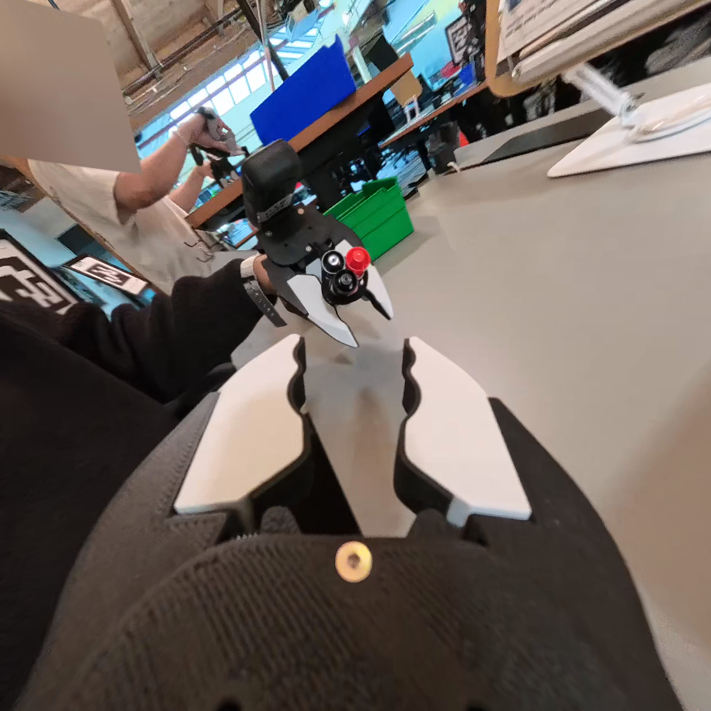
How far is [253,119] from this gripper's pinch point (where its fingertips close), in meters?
0.927

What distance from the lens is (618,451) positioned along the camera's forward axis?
16.1 cm

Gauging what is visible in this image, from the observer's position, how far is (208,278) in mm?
390

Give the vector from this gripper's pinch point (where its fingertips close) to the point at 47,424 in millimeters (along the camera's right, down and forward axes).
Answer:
(-240, 61, 87)

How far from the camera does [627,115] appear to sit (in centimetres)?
40.1

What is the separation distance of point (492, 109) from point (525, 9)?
2.086 metres

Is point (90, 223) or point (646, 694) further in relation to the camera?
point (90, 223)

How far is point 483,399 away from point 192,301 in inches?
15.36

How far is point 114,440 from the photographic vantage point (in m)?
0.262

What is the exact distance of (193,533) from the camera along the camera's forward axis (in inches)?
2.26

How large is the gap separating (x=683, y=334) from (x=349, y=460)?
245 millimetres

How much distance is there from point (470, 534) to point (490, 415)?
0.112 feet

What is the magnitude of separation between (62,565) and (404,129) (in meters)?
3.305

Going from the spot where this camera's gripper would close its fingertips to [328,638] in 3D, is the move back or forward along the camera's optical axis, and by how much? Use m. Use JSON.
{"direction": "back", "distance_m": 0.103}

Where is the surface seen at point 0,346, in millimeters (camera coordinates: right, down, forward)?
(-303, -8, 255)

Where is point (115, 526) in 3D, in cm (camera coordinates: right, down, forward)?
(-4.7, 3.3, 5.8)

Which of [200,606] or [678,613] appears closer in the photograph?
[200,606]

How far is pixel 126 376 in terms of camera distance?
1.240 feet

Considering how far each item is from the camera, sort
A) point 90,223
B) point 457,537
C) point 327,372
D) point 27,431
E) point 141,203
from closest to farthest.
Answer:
1. point 457,537
2. point 27,431
3. point 327,372
4. point 141,203
5. point 90,223

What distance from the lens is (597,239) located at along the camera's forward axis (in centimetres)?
28.7

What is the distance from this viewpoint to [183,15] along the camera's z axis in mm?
4185

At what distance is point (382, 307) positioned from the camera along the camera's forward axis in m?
0.298

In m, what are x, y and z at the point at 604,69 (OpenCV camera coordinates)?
(1.184, -1.357, 1.416)

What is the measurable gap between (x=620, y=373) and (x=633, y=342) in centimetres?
2.8

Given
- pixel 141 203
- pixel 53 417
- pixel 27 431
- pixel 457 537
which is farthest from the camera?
pixel 141 203

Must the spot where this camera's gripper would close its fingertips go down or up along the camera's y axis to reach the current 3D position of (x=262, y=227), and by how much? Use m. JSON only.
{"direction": "up", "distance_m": 0.120}
